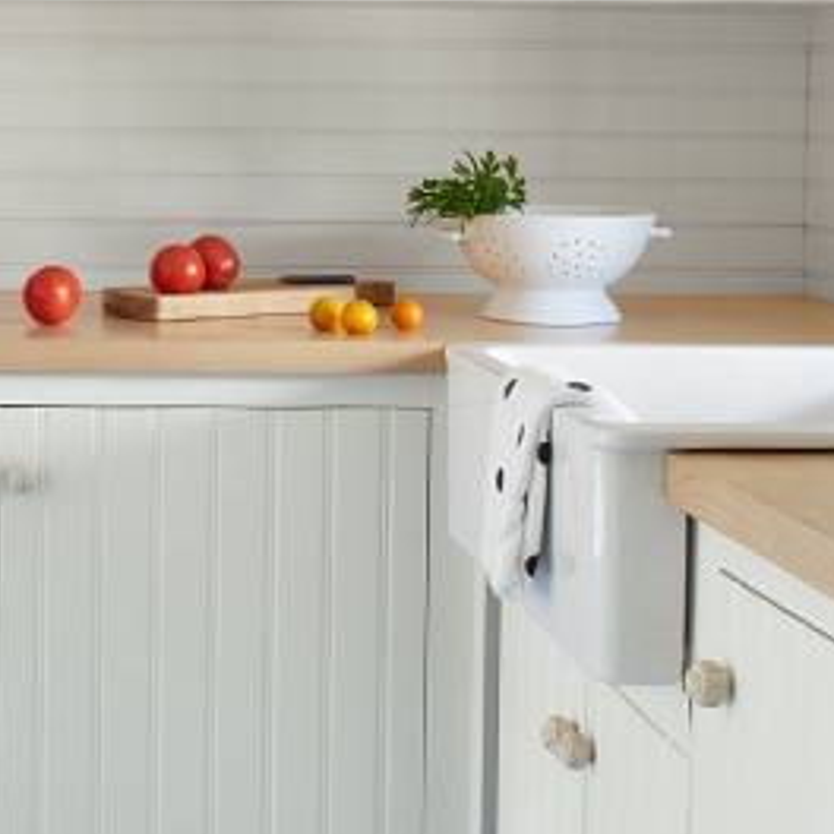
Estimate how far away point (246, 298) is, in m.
3.314
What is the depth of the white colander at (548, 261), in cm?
328.5
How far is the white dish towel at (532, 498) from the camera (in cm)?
238.3
